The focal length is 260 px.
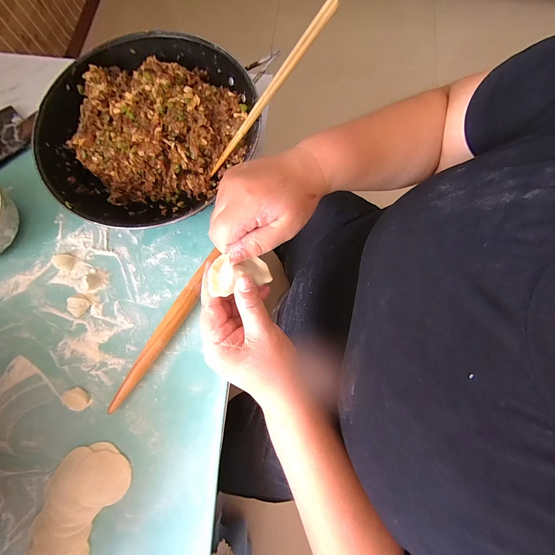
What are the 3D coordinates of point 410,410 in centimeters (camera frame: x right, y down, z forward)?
(8.0, 8.0, 15.3)

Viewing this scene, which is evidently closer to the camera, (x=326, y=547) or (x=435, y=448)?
(x=435, y=448)

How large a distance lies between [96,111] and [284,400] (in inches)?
18.68

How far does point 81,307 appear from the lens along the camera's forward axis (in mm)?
384

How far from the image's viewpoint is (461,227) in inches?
6.61

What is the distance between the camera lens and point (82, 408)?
1.180 ft

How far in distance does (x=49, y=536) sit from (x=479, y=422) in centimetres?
48.2

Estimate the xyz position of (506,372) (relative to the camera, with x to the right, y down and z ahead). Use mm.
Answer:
(120, 50, 132)

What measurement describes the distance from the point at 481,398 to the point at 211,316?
175mm

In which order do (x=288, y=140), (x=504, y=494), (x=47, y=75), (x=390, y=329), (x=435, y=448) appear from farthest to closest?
(x=288, y=140)
(x=47, y=75)
(x=390, y=329)
(x=435, y=448)
(x=504, y=494)

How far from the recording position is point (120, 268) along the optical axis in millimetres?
410

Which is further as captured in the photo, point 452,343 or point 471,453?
point 452,343

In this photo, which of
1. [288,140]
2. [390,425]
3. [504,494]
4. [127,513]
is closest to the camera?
[504,494]

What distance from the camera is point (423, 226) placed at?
0.19 m

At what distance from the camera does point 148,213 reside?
0.42 metres

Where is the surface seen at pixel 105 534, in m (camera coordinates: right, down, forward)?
(-0.213, 0.320, 0.326)

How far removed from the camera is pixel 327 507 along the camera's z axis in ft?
0.65

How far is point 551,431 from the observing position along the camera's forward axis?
0.375 feet

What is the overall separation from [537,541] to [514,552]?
0.01 metres

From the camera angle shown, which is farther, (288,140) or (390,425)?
(288,140)

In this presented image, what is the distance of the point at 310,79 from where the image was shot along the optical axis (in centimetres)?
159.3

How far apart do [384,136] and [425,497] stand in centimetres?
27.7
